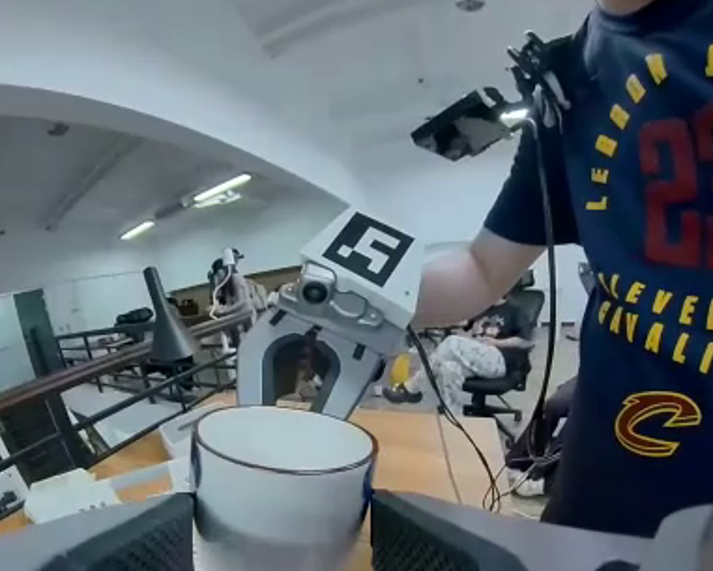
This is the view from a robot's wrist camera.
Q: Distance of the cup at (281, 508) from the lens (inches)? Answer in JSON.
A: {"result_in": 2.3}
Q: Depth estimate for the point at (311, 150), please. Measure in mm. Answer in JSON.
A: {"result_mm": 3161}
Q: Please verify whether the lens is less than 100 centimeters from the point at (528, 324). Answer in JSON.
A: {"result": false}
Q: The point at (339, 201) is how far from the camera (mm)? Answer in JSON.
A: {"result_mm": 3914}
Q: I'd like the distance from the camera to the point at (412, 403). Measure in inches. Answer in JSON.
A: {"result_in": 87.2}
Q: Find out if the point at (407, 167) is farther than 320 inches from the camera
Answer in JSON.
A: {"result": false}
